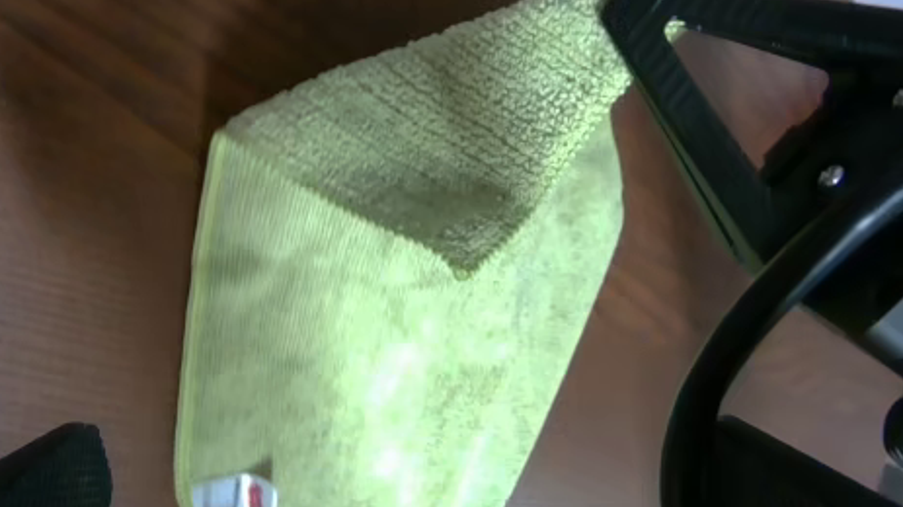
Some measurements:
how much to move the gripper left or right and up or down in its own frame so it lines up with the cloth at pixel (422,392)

Right: 1.8 cm, then down: 13.1 cm.

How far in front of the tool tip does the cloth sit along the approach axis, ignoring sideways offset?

Approximately 16.5 cm.

